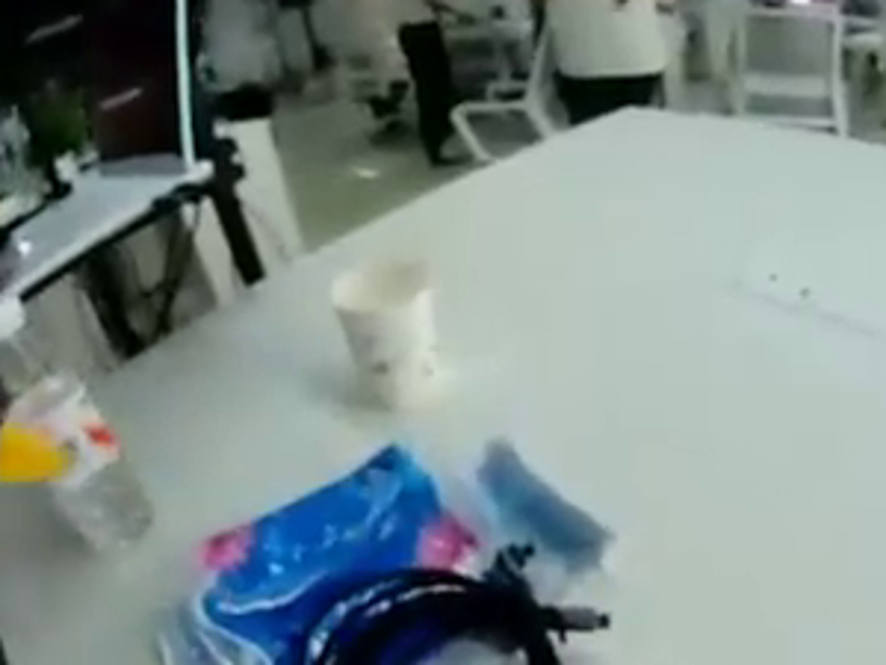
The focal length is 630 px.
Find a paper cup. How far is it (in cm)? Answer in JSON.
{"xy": [406, 320], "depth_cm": 37.8}
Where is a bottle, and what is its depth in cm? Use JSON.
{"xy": [98, 492], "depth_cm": 32.8}
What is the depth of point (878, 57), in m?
1.82
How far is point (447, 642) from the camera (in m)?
0.26
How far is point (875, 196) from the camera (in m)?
0.58
